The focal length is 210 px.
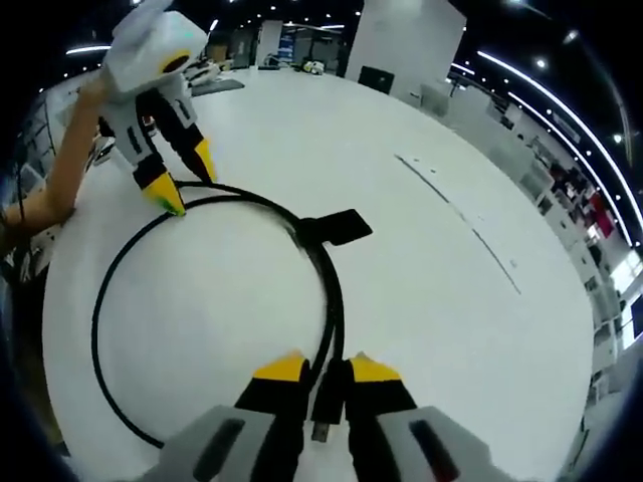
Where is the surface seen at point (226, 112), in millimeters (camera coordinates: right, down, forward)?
(-212, -311, 349)

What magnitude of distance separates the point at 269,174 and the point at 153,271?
0.163 meters

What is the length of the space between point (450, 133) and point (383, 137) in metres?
0.514

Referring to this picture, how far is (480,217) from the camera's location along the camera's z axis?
269 millimetres

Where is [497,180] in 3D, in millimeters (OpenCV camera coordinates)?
(520, -224, 442)

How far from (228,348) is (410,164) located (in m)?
0.349

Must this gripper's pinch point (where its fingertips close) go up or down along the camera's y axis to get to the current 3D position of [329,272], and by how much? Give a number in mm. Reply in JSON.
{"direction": "up", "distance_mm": 42}

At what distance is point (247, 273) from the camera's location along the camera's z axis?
0.497 feet

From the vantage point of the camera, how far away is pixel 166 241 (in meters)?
0.152

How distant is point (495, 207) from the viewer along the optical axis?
31.5cm

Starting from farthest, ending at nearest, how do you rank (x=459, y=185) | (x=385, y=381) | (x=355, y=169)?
(x=459, y=185)
(x=355, y=169)
(x=385, y=381)

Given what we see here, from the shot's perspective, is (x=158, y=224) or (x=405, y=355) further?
(x=158, y=224)

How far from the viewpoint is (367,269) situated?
172 mm

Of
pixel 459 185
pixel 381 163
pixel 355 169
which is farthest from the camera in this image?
pixel 459 185

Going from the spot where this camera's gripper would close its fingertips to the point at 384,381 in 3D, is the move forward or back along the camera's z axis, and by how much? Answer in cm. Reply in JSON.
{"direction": "back", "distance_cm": 5.3}

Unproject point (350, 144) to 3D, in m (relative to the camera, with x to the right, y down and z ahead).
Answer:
(0.043, -0.182, 0.311)

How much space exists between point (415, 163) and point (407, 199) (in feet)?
0.404

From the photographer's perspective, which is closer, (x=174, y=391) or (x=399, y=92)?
(x=174, y=391)

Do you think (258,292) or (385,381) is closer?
(385,381)

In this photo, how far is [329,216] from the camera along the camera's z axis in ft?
0.658

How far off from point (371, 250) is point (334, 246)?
0.111ft

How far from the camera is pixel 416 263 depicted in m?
0.186

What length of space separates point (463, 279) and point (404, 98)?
2.774 m

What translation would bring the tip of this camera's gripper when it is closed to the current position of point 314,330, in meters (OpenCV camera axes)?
(-0.017, -0.005, 0.008)

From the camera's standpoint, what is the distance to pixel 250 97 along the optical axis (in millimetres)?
439

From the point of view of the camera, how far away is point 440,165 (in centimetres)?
35.1

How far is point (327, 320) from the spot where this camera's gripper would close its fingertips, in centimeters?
1.8
